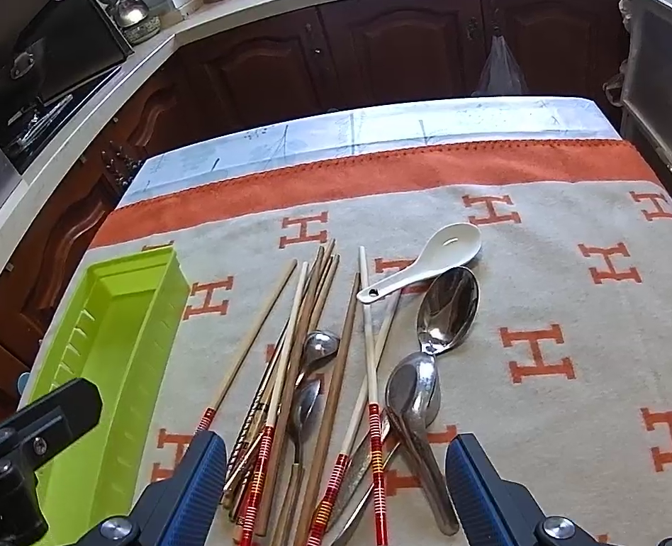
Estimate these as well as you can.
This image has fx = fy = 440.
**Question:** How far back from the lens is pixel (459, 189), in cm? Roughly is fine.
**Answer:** 40 cm from the camera.

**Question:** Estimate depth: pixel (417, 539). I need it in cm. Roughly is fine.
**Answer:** It's 21 cm away.

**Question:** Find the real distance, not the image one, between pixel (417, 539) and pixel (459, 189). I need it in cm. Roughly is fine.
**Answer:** Around 31 cm.

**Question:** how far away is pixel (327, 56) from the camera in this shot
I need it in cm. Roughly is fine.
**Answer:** 96 cm.

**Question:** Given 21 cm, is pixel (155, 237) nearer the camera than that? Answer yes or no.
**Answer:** no

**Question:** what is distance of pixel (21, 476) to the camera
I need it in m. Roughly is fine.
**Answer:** Around 0.07 m.

